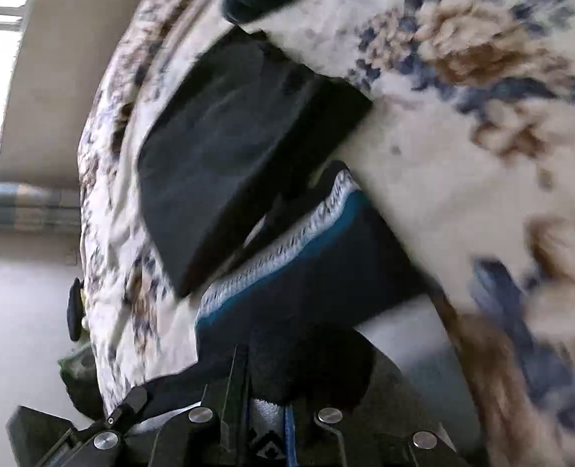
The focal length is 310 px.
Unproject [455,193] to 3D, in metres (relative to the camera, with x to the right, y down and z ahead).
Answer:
(0.140, -0.037, 0.229)

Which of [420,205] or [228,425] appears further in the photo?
[420,205]

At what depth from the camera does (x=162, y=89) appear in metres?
0.60

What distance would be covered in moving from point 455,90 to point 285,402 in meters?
0.28

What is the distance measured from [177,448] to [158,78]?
0.77 m

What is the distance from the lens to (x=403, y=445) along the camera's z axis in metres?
0.06

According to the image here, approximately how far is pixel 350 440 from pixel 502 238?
0.693ft

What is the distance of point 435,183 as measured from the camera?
0.793 feet

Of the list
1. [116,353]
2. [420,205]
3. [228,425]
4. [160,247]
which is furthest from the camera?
[116,353]

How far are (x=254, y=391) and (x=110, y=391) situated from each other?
0.96 m

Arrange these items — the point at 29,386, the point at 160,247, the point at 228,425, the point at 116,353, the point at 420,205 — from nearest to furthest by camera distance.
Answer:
the point at 228,425
the point at 420,205
the point at 160,247
the point at 116,353
the point at 29,386

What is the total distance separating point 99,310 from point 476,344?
3.197ft

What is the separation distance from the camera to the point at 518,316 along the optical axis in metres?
0.18

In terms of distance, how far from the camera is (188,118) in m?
0.45

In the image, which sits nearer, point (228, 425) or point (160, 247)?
point (228, 425)

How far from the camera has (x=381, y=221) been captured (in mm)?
246

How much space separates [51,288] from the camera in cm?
162.6

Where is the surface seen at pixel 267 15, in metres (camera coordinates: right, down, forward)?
(-0.025, -0.354, 0.404)

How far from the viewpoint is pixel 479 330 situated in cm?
20.1

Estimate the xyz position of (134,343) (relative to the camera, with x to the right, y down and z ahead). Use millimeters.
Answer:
(-338, 238, 589)

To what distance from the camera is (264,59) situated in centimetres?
33.7

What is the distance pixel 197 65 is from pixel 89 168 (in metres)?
0.95
